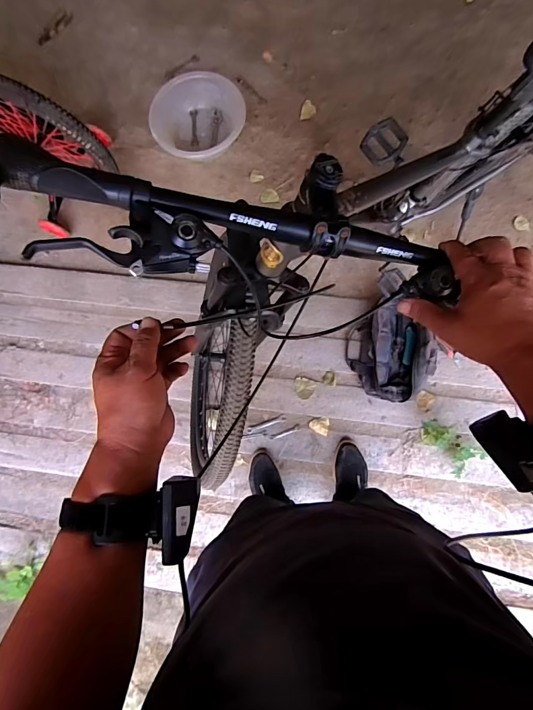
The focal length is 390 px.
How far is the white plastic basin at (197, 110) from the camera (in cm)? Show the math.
Opposite edges: (148, 116), (246, 116)
Physical size ≈ 35.6 cm
Apparent size = 246 − 148 = 98 px
Distance = focal length × physical size ÷ apparent size = 390 × 35.6 ÷ 98 = 141.7 cm
